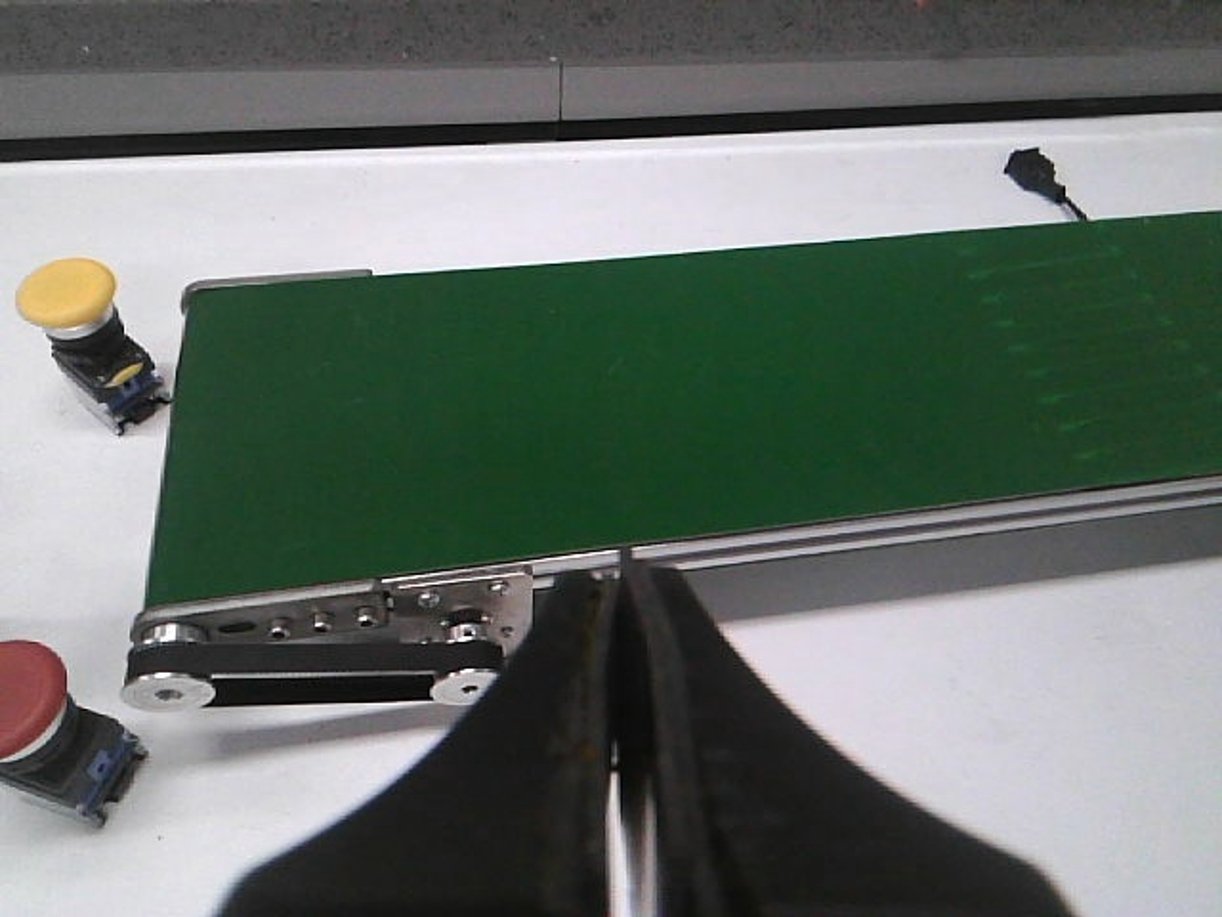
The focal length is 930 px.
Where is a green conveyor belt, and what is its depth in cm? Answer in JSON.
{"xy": [455, 419], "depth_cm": 36.5}
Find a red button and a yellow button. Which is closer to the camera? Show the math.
Red button: pixel (31, 669), depth ≈ 29.1 cm
Yellow button: pixel (69, 291), depth ≈ 38.9 cm
Depths: 29.1 < 38.9
Closer: red button
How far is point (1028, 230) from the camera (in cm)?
44.9
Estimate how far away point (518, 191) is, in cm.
55.5
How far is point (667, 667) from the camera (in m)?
0.092
